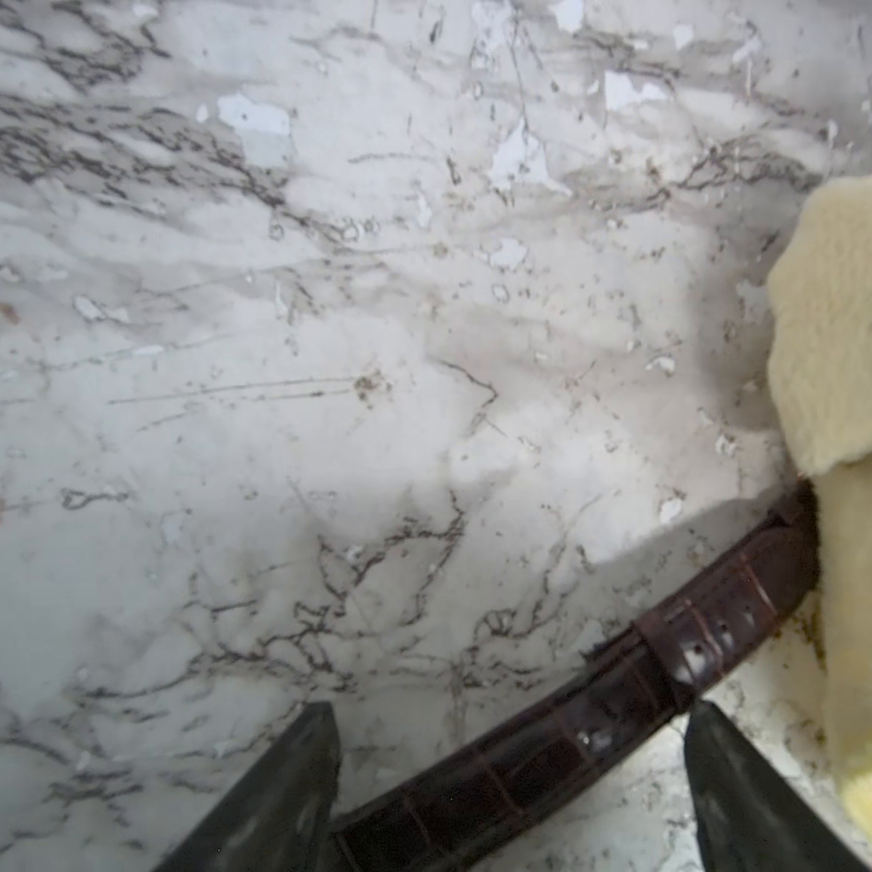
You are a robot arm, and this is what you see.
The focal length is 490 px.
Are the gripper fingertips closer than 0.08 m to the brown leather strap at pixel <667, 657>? Yes.
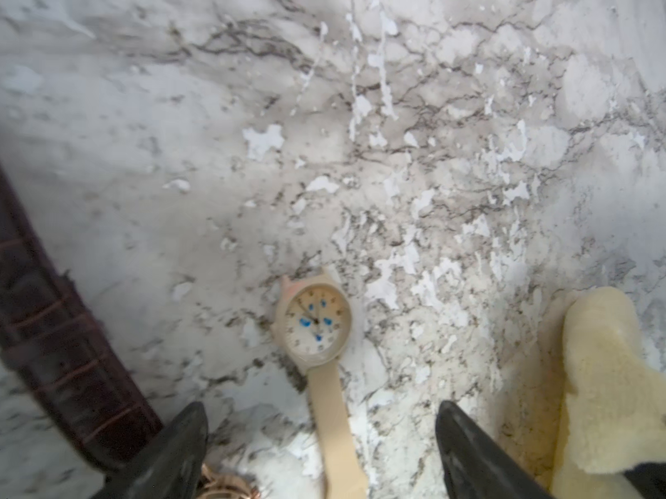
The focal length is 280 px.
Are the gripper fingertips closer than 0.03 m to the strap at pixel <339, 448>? No.
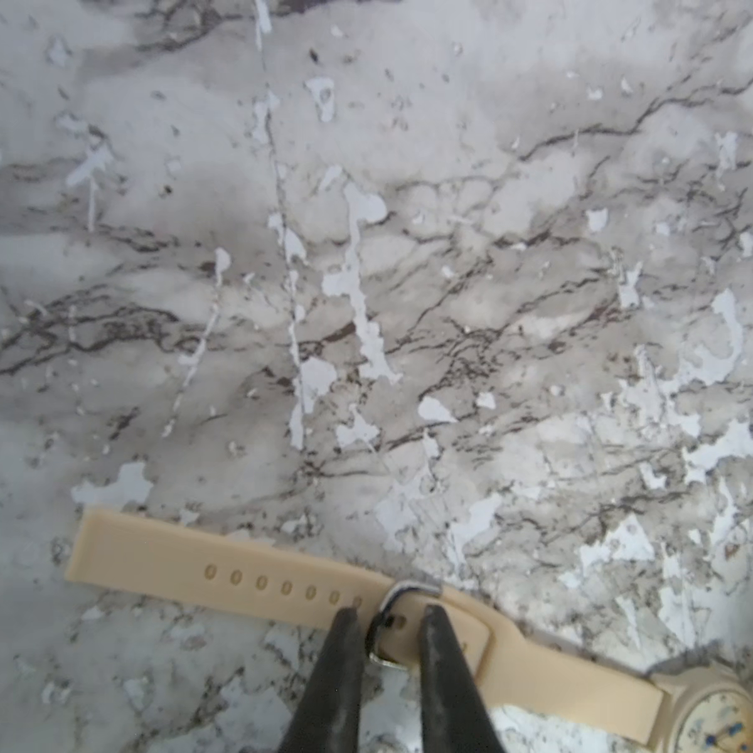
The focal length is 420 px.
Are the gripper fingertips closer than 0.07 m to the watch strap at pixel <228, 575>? Yes.
